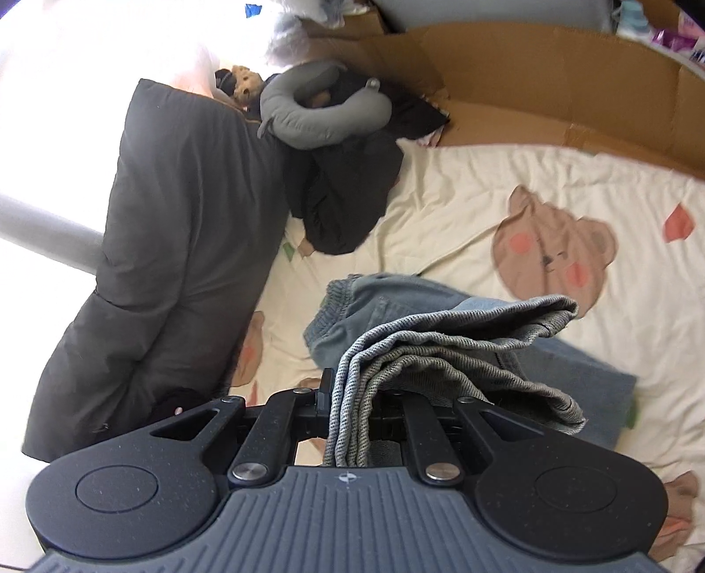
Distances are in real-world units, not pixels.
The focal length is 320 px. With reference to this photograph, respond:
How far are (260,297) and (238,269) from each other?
0.330 feet

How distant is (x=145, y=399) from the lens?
67.7 centimetres

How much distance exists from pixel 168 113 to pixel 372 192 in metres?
0.47

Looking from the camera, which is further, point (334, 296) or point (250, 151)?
point (250, 151)

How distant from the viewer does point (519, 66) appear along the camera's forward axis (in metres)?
0.42

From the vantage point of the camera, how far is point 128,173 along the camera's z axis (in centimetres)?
54.8

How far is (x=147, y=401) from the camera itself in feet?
2.23

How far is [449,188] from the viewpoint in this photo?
56.3cm

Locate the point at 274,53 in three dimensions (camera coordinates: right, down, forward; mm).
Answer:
(-170, -559, 579)

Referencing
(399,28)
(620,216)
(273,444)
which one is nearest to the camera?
(273,444)

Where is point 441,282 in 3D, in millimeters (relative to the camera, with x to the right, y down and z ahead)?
(154, -26, 534)

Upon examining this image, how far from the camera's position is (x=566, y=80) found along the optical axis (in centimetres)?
37.3

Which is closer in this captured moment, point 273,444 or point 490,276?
point 273,444

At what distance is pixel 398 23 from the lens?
0.48 meters

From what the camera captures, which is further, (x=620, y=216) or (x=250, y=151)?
(x=250, y=151)

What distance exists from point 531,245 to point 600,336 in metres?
0.18

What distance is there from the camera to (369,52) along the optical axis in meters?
0.57

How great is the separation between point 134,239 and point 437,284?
0.62 m

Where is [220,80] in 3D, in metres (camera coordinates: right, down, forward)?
(-0.300, -0.506, 0.596)

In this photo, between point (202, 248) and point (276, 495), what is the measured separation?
70.4cm

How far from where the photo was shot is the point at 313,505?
49 mm

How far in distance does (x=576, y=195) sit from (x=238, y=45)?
0.78m

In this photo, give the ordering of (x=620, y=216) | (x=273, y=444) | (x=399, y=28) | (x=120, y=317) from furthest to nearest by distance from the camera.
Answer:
1. (x=120, y=317)
2. (x=399, y=28)
3. (x=620, y=216)
4. (x=273, y=444)
